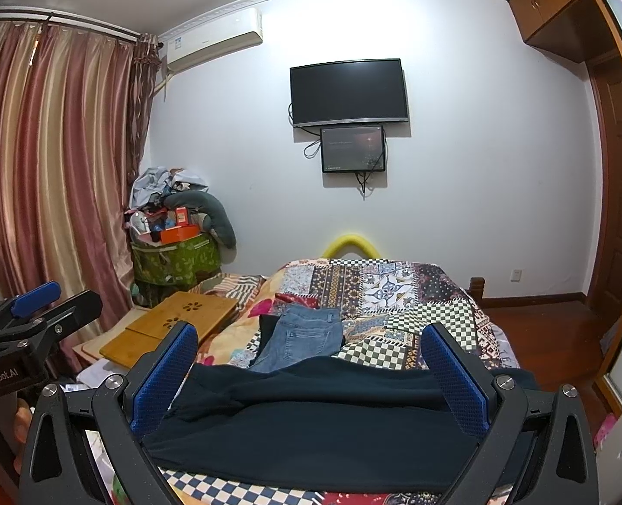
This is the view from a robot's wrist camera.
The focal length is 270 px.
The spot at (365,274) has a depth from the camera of 100.2cm.
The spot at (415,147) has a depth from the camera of 148.7cm.
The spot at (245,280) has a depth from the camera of 129.2cm.
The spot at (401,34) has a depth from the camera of 125.1cm.
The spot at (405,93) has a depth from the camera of 134.9cm.
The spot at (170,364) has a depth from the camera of 8.4cm.
